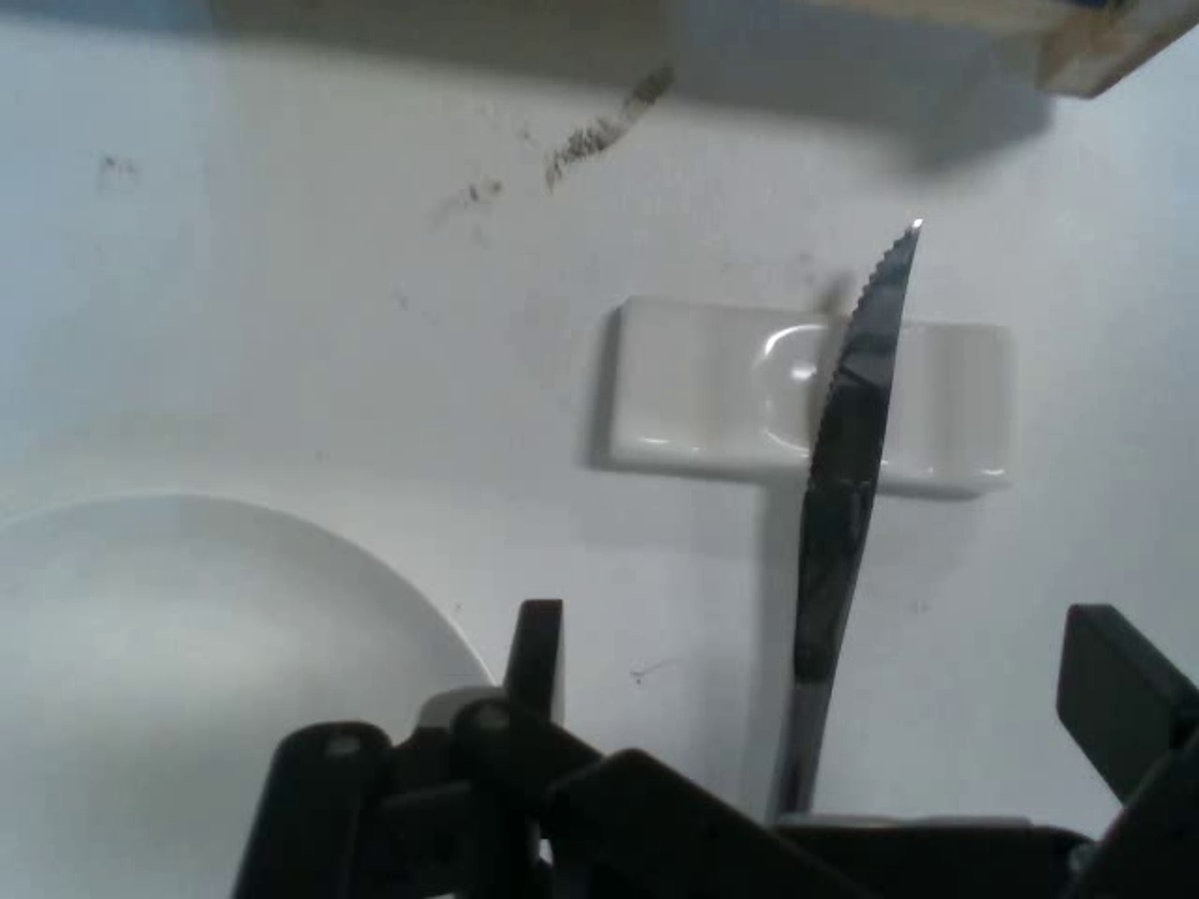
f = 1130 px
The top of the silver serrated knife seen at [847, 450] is 2.5 cm above the work surface.
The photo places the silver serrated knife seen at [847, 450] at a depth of 28.3 cm.
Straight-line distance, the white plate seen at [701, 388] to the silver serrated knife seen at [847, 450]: 3.9 cm.
